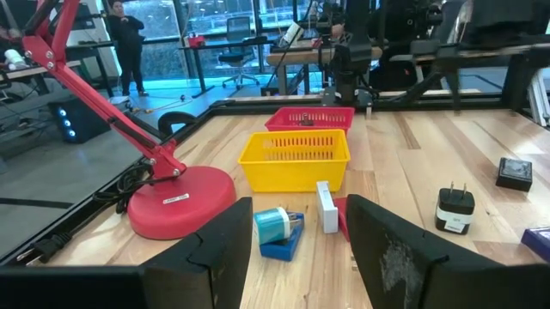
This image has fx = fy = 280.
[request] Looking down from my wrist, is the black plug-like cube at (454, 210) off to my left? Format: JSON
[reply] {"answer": false}
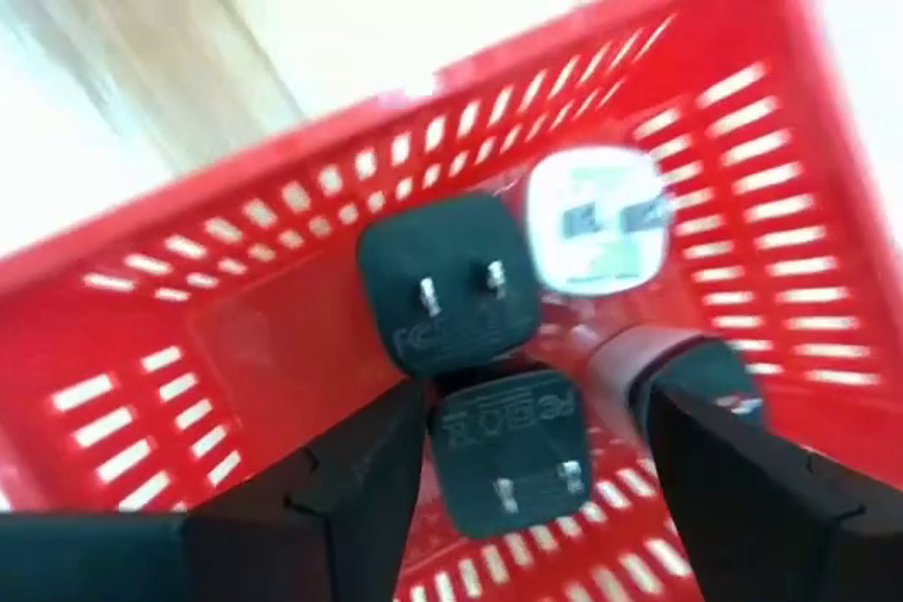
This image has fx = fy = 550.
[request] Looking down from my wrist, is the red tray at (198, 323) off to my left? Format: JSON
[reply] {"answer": true}
